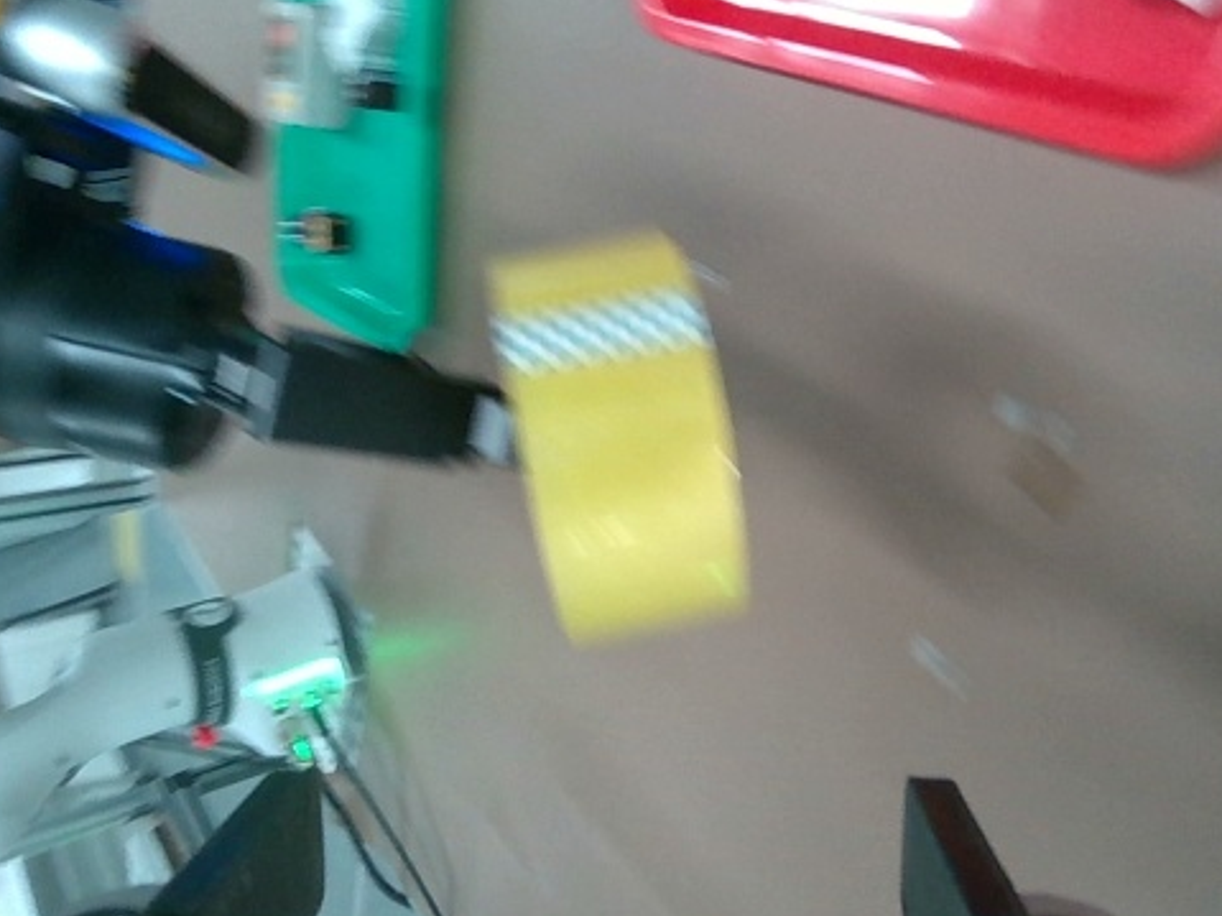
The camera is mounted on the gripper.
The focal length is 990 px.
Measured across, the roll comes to 56mm.
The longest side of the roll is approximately 114mm.
